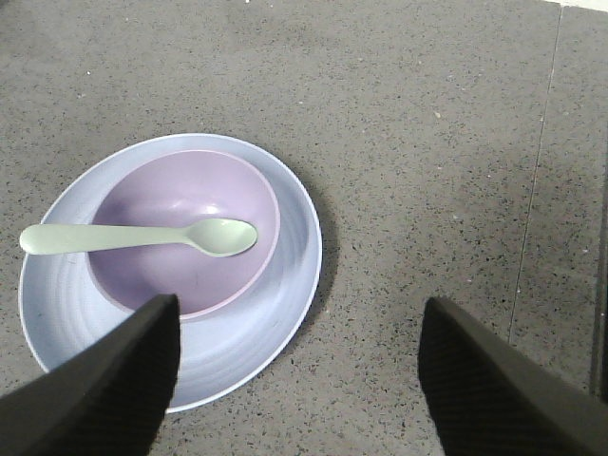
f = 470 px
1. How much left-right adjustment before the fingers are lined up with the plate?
48 millimeters to the left
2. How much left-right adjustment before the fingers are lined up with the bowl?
94 millimeters to the left
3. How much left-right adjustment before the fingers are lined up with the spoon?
65 millimeters to the left
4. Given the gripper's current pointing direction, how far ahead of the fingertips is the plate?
179 millimeters
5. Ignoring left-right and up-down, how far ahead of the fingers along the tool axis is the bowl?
266 millimeters
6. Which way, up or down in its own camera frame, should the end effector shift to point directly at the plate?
Down
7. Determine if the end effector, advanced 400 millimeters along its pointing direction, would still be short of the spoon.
No
